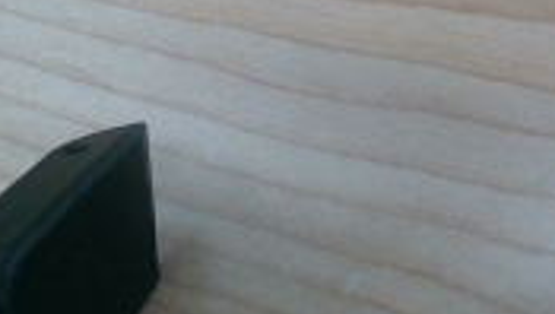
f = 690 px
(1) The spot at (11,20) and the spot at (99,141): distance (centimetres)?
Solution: 5.5
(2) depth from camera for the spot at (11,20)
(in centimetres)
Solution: 12.8
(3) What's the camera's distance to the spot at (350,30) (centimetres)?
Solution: 12.0
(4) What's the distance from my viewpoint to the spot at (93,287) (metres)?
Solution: 0.076
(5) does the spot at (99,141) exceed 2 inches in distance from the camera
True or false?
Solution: True
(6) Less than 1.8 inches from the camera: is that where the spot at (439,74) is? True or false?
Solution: False
